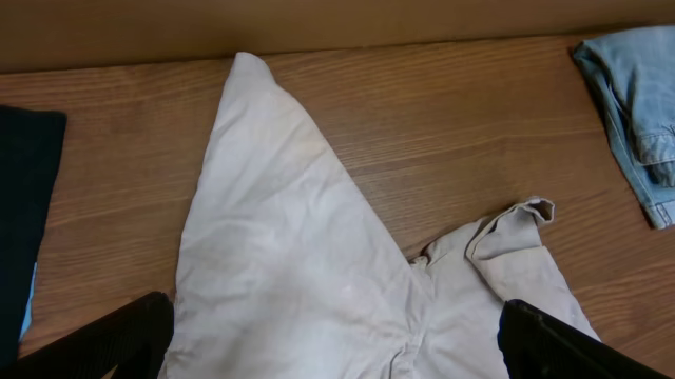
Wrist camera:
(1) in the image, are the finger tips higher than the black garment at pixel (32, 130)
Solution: no
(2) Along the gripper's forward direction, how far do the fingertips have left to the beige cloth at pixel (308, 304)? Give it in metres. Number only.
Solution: 0.208
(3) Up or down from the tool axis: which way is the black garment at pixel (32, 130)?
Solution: down
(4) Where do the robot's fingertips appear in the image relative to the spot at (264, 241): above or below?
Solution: below
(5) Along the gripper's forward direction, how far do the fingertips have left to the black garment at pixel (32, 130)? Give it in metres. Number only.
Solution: 0.264
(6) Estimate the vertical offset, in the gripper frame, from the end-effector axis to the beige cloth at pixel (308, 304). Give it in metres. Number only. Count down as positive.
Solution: 0.203
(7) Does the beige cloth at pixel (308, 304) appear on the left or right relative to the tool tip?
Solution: left
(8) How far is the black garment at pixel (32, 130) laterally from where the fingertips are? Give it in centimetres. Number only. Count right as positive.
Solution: -31.1
